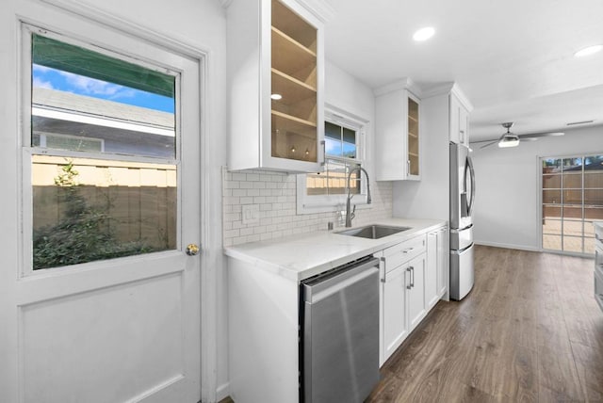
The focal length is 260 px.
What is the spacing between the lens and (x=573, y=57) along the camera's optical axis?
2420mm

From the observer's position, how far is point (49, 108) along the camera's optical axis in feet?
3.71

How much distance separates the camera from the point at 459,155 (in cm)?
303

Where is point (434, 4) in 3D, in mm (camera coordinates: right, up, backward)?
(882, 1305, -1737)

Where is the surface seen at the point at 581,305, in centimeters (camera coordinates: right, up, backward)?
(310, -115, -291)

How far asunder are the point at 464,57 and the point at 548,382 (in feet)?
8.63

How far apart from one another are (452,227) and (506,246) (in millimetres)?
4044

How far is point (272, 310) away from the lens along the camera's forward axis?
1324 millimetres

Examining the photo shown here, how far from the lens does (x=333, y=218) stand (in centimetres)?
257

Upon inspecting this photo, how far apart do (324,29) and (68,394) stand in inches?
102

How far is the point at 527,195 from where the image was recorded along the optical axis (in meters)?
5.64

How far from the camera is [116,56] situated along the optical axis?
4.26ft

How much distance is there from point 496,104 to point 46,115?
15.7 feet

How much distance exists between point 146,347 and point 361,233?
1984 mm

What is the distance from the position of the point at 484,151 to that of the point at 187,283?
22.8 ft

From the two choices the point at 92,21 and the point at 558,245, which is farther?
the point at 558,245

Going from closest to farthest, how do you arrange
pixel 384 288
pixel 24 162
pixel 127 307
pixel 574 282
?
pixel 24 162 < pixel 127 307 < pixel 384 288 < pixel 574 282

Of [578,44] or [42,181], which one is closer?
[42,181]

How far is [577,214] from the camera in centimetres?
526

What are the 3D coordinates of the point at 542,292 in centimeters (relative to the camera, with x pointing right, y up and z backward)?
(306, -116, -334)

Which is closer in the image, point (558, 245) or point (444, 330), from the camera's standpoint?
point (444, 330)

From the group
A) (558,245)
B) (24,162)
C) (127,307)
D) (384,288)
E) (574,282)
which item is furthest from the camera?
(558,245)

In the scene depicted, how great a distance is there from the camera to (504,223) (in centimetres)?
591
